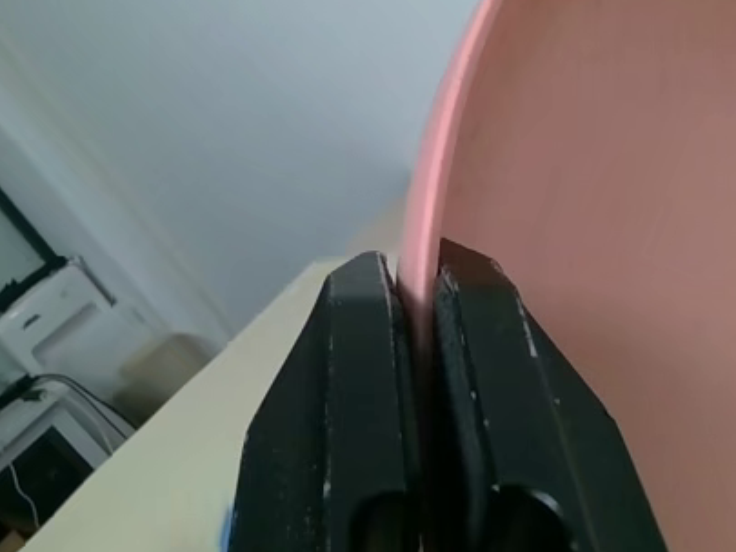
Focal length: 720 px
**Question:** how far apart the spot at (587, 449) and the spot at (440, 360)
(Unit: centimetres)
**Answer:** 1.8 centimetres.

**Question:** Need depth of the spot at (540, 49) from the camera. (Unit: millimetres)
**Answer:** 123 millimetres.

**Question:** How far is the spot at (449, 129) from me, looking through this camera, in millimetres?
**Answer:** 86 millimetres.

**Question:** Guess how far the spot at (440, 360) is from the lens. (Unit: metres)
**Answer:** 0.077 metres.

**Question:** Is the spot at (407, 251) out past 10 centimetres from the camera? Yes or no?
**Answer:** No.

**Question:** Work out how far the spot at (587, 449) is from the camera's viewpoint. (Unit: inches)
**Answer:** 2.6 inches.

